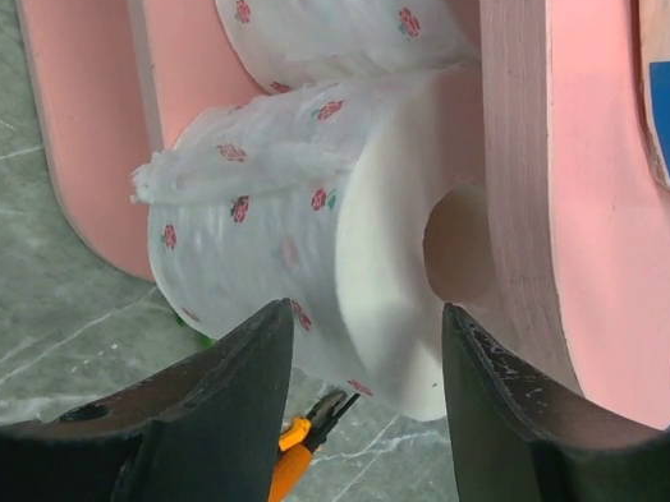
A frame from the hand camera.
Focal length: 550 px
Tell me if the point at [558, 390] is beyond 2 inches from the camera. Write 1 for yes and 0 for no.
1
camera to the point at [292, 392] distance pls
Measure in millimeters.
The camera is 529 millimeters from the point at [292, 392].
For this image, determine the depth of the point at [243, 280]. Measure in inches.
It's 6.8 inches away.
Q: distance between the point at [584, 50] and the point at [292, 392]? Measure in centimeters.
Roughly 46.6 centimeters in a straight line.
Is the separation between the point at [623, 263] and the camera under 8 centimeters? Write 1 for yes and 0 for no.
0
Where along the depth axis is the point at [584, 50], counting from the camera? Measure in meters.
I'd estimate 0.107 meters.
